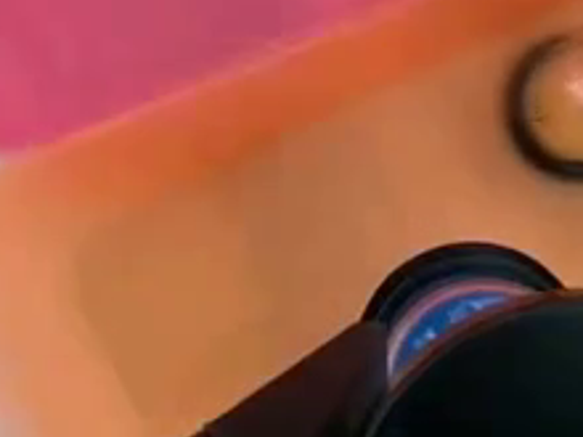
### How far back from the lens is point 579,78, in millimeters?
224 mm.

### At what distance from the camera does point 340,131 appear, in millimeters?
255 mm.

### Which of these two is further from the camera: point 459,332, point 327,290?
Point 327,290.

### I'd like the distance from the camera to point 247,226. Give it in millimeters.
252 mm.

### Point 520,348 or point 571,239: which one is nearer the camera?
Point 520,348.

